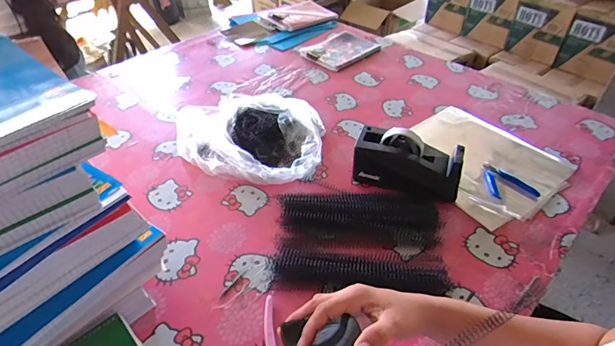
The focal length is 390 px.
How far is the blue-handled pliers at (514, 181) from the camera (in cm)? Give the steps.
Edges: (483, 167), (540, 196)
Real size across the line of sight ≈ 12.9 cm
Size in pixels = √((540 − 483)² + (196 − 167)²) = 64 px
Depth = focal length × real size ÷ size in pixels = 390 × 12.9 ÷ 64 = 78.6 cm
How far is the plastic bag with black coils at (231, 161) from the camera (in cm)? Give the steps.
Edges: (176, 130), (326, 130)
Real size across the line of sight ≈ 33.2 cm
Size in pixels = 326 − 176 = 150 px
Depth = focal length × real size ÷ size in pixels = 390 × 33.2 ÷ 150 = 86.3 cm
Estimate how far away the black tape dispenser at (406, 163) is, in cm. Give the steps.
Edges: (353, 150), (461, 174)
Real size across the line of sight ≈ 21.4 cm
Size in pixels = √((461 − 353)² + (174 − 150)²) = 111 px
Depth = focal length × real size ÷ size in pixels = 390 × 21.4 ÷ 111 = 75.2 cm
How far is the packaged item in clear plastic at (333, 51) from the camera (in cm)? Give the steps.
Edges: (296, 50), (381, 46)
Real size across the line of sight ≈ 26.9 cm
Size in pixels = √((381 − 296)² + (50 − 46)²) = 85 px
Depth = focal length × real size ÷ size in pixels = 390 × 26.9 ÷ 85 = 123.4 cm
